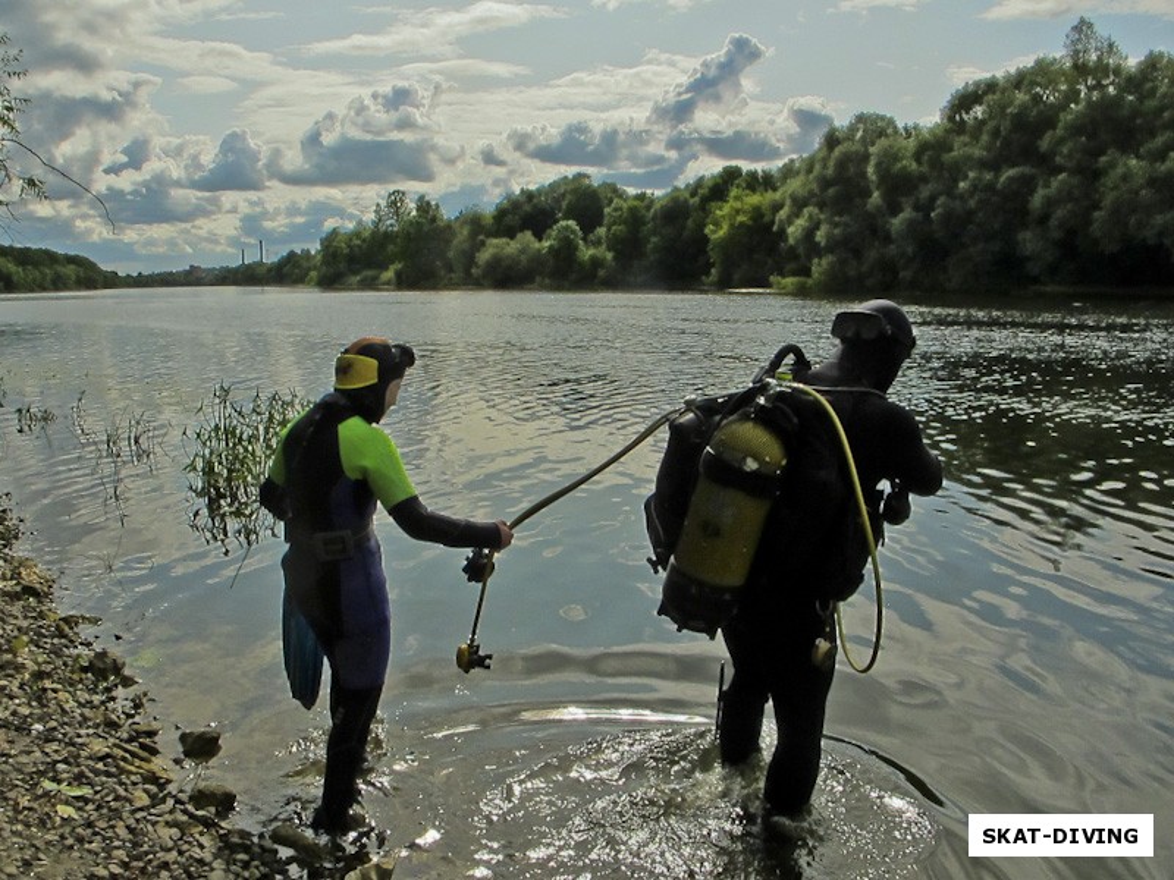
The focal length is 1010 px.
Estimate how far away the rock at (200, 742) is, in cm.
617.6
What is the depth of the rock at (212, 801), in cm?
539.5
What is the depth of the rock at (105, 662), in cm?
716.0
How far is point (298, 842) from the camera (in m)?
5.043
